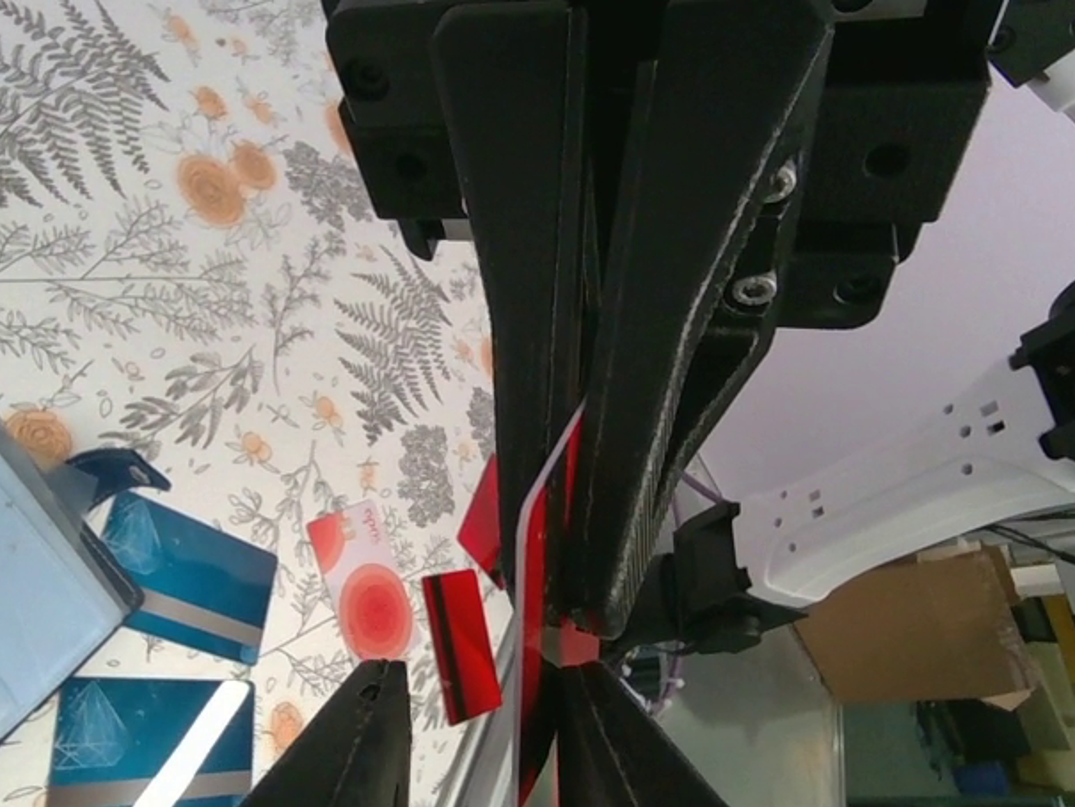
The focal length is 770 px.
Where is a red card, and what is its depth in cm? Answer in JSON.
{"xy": [453, 603], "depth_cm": 46.4}
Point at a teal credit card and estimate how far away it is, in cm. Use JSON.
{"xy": [150, 765], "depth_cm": 29.6}
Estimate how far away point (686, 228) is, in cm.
8.9
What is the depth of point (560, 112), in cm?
9.6
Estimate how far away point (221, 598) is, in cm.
34.2
